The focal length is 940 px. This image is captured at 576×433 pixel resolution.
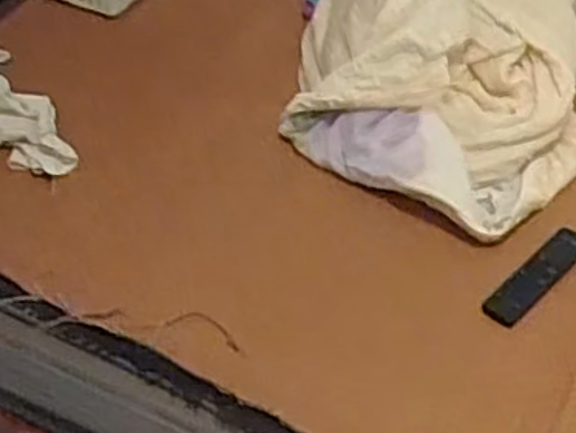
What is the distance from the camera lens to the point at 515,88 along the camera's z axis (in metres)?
1.145

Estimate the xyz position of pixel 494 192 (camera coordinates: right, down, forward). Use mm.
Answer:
(232, -27, 1040)

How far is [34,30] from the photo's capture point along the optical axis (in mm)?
1282

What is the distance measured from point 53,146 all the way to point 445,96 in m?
0.470

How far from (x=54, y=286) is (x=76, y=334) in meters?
0.070

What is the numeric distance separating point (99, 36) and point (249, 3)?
21.0 centimetres

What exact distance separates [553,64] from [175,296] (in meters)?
0.546

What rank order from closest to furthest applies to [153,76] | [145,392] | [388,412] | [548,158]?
[388,412]
[145,392]
[548,158]
[153,76]

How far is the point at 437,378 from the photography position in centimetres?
88.8

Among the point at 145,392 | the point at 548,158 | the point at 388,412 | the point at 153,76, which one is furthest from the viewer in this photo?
the point at 153,76

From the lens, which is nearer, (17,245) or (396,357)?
(396,357)

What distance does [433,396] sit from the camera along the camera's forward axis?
0.876 m

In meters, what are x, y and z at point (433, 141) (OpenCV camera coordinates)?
(0.169, -0.087, 1.081)

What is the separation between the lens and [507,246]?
0.993 m

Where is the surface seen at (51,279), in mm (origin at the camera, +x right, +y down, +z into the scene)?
(-246, 64, 991)

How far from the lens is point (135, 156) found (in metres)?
1.146

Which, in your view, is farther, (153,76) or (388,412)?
(153,76)

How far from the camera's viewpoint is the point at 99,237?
3.387ft

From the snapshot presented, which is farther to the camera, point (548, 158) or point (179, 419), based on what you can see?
point (548, 158)

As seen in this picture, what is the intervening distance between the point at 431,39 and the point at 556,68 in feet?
0.525

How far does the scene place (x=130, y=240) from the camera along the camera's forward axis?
1.027m

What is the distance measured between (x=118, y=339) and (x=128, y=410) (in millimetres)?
103

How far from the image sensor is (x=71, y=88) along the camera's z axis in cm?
123.3
